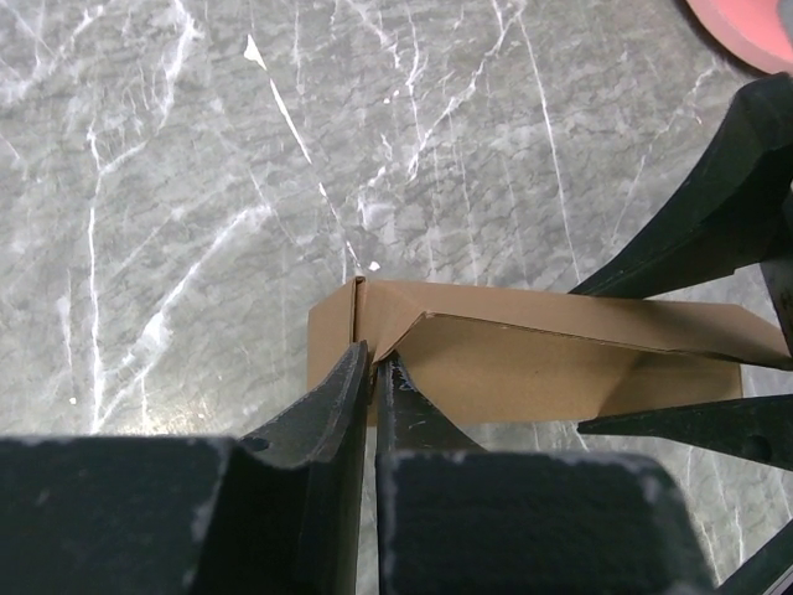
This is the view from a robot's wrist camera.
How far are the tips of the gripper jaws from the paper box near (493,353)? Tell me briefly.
I estimate 4.4 centimeters.

